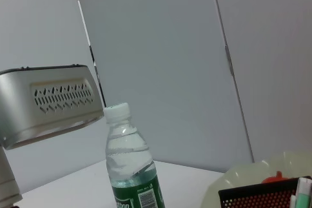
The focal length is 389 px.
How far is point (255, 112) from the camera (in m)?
0.586
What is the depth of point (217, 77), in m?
0.628
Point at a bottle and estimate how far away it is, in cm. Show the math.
Location: (135, 177)
Edge pixels: (109, 180), (156, 168)
Size in the image = sqrt((156 - 109)**2 + (180 - 168)**2) = 49 px
Physical size ~ 5.8 cm
Depth = focal length * physical size / size in the image = 389 * 5.8 / 49 = 46.0 cm
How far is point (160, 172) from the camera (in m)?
0.754
